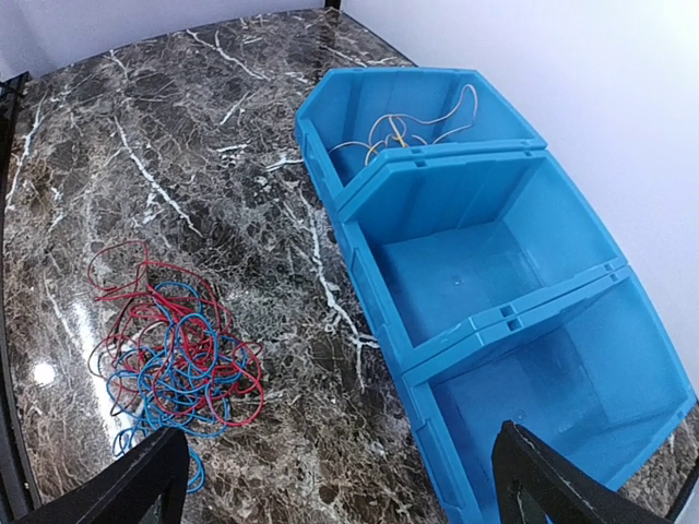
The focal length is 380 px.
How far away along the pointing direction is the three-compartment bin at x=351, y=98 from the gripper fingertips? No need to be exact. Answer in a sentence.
The forward distance from the fingertips along the gripper's pointing direction to the three-compartment bin at x=351, y=98 is 376 mm.
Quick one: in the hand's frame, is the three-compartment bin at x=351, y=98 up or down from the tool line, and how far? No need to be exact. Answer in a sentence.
The gripper's vertical error to the three-compartment bin at x=351, y=98, expressed in its own frame, is 84 mm up.
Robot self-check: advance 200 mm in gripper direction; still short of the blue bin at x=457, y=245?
yes
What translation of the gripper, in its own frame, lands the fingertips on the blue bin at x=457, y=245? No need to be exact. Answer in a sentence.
The fingertips will meet the blue bin at x=457, y=245 after a gripper-frame move of 129 mm right, 68 mm down and 310 mm forward.
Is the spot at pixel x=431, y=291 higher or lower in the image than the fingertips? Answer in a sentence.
The spot at pixel x=431, y=291 is higher in the image.
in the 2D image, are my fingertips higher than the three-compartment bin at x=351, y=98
No.
